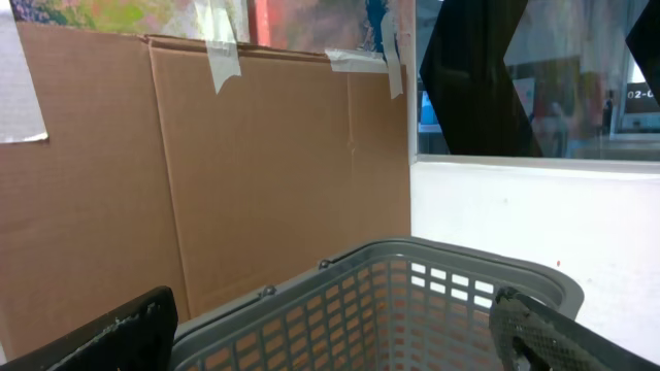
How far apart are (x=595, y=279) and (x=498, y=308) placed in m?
0.706

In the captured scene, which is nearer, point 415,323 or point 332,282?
point 332,282

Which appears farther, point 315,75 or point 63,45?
point 315,75

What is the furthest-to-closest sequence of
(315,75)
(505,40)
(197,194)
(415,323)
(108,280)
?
(505,40) > (315,75) > (415,323) > (197,194) > (108,280)

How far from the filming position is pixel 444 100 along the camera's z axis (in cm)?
77.4

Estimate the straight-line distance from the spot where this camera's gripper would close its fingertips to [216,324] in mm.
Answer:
303

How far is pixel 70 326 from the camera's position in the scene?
0.374 meters

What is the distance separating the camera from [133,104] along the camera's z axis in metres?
0.401

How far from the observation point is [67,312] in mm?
371

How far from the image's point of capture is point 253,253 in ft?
1.756

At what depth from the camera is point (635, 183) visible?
560mm

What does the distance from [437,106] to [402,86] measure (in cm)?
9.7

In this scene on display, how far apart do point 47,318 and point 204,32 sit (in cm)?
39.1

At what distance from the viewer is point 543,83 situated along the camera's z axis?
2.089 feet

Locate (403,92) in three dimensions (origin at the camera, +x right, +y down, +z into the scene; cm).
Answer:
(16.7, -21.9, 78.1)

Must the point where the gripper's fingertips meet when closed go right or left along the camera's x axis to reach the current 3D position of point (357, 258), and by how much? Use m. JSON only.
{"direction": "right", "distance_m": 0.039}

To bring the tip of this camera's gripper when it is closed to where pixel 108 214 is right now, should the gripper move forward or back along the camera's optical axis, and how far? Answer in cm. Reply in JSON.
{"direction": "forward", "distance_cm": 29.7}

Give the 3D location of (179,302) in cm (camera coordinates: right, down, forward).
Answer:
(-20.9, 16.0, 45.8)

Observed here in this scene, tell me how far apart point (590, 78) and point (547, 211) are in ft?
0.831

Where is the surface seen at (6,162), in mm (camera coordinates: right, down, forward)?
(-323, -24, 329)

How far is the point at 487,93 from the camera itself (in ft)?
2.326

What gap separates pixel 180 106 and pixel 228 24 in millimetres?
142

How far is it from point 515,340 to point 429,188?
2.487 feet

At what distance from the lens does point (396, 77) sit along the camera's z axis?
75.7 centimetres

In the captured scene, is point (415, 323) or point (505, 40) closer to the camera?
point (415, 323)

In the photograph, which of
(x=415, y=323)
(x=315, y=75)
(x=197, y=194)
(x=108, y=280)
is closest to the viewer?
(x=108, y=280)

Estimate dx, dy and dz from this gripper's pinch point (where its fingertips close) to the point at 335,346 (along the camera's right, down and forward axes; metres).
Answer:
(0.006, 0.197, 0.383)
